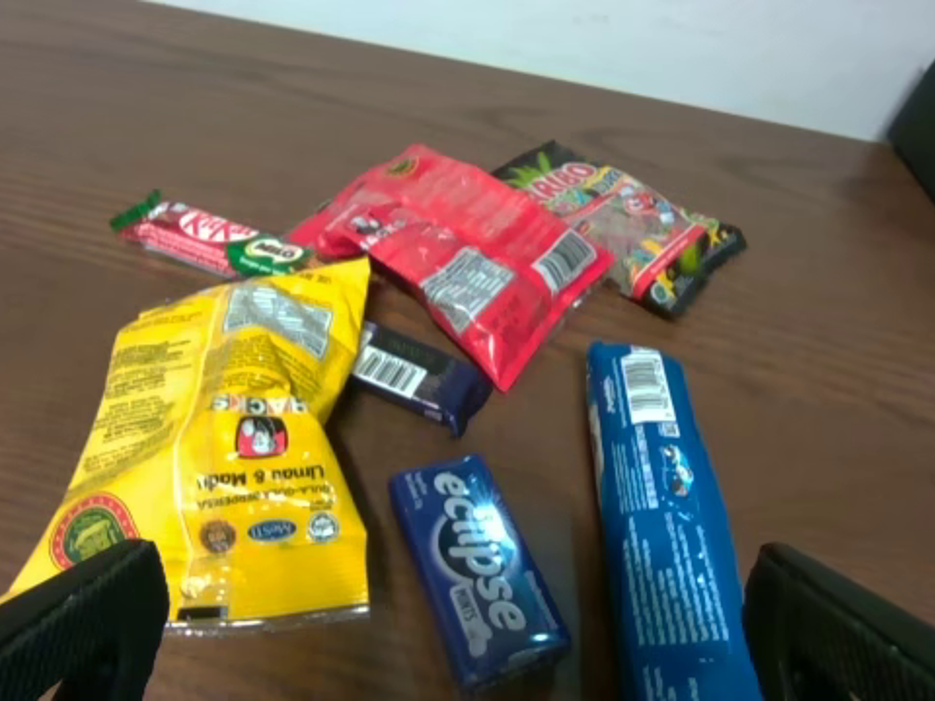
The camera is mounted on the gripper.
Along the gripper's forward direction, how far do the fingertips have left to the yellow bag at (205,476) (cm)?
9 centimetres
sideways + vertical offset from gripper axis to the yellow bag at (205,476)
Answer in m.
left: 0.08 metres; down: 0.05 metres
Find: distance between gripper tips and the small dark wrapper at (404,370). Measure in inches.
7 inches
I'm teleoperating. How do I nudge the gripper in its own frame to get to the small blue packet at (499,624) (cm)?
right: 2 centimetres; down: 10 centimetres; forward: 7 centimetres
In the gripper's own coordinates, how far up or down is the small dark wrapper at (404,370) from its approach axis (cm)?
down: 6 centimetres
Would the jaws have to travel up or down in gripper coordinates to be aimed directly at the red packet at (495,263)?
down
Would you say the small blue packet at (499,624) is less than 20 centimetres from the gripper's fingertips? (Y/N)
Y
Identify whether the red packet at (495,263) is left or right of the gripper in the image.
right
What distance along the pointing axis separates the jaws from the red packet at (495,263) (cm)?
23 centimetres
